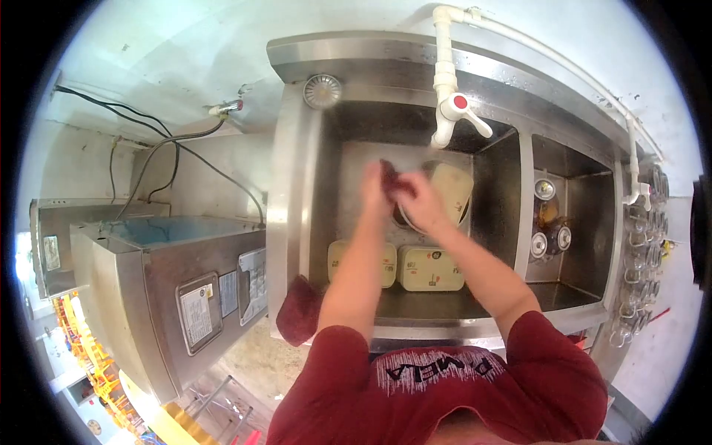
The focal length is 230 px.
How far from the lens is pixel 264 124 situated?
701 mm

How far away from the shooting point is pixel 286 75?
1.219 ft

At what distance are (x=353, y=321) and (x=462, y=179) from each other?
0.490 m

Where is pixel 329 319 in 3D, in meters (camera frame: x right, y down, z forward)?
(-0.051, 0.138, 0.343)

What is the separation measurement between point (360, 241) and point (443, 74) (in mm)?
294

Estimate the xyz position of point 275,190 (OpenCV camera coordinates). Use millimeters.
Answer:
(-170, -84, 422)

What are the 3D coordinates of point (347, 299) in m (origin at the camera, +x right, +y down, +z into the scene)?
(-0.022, 0.105, 0.350)

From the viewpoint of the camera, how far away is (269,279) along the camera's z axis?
0.438 m

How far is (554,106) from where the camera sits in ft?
0.980

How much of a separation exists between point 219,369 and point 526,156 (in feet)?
6.924

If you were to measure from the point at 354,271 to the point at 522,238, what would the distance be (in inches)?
14.71

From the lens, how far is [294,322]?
0.428 metres

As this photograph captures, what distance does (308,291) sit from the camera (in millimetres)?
447

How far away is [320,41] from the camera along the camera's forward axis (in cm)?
34.0

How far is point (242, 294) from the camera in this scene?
448 mm

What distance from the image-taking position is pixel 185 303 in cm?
26.2
